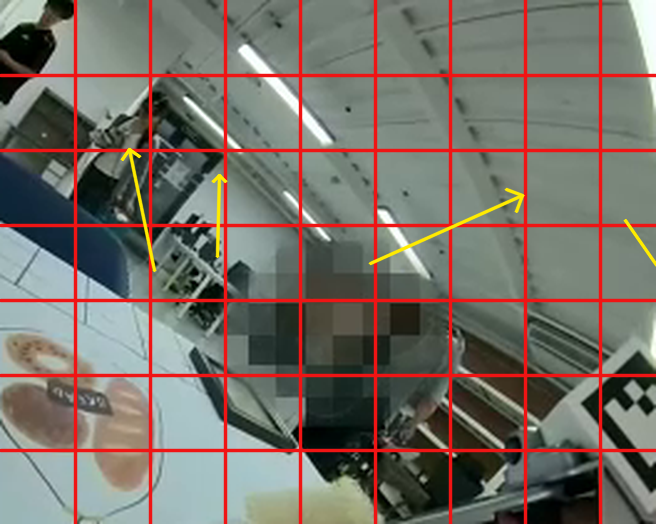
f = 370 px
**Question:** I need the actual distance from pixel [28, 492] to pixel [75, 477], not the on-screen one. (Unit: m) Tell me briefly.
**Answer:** The 3D distance between pixel [28, 492] and pixel [75, 477] comes to 0.03 m.

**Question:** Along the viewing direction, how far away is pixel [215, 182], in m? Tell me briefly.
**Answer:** From the lens, pixel [215, 182] is about 4.55 m away.

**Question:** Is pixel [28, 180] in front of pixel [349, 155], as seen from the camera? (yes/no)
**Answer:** Yes.

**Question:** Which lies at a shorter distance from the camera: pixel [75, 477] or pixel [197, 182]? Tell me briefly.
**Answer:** Comparing pixel [75, 477] with pixel [197, 182], the nearer to the camera is pixel [75, 477].

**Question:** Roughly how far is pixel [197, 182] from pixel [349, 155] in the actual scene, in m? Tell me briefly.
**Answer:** The actual distance between pixel [197, 182] and pixel [349, 155] is close to 1.77 m.

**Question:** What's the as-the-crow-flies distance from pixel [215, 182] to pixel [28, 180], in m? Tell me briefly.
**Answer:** The real-world distance between pixel [215, 182] and pixel [28, 180] is approximately 4.31 m.

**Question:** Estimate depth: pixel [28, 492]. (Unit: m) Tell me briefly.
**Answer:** Measured from the camera, pixel [28, 492] is 0.10 m away.

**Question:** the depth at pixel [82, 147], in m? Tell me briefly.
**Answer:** The range from the camera to pixel [82, 147] is 4.01 m.

